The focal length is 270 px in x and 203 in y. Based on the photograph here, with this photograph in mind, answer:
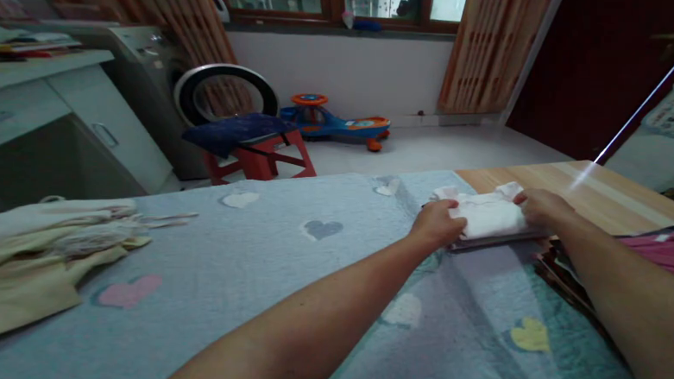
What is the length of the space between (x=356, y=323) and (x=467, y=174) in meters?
0.539

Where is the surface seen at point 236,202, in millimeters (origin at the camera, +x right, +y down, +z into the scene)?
(-207, 38, 632)

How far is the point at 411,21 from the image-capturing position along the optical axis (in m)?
1.839

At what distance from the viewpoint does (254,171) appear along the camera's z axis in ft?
3.734

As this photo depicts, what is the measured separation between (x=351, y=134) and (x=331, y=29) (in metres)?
0.891

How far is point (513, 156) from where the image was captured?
5.556 ft

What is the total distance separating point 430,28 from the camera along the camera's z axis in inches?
71.16

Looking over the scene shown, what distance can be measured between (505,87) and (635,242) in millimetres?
2401

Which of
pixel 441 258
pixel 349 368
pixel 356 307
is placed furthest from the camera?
pixel 441 258

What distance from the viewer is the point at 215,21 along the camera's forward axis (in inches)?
61.89

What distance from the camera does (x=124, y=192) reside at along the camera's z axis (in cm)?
121.1

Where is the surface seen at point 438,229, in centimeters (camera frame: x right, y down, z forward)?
(12.9, 6.8, 32.6)

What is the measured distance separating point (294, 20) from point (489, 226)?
2119 mm

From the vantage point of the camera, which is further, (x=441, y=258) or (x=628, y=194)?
(x=628, y=194)

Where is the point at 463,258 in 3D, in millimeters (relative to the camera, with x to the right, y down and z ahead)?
(203, 149, 401)

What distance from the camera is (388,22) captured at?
6.147ft

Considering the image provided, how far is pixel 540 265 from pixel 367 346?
0.972 ft

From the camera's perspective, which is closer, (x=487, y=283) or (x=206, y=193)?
(x=487, y=283)

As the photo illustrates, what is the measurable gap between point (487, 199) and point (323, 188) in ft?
1.220

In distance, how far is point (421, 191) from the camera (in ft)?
1.870

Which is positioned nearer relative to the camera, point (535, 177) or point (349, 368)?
point (349, 368)

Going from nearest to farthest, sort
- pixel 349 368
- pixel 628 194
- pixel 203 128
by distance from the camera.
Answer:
1. pixel 349 368
2. pixel 628 194
3. pixel 203 128

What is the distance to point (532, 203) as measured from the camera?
360 millimetres
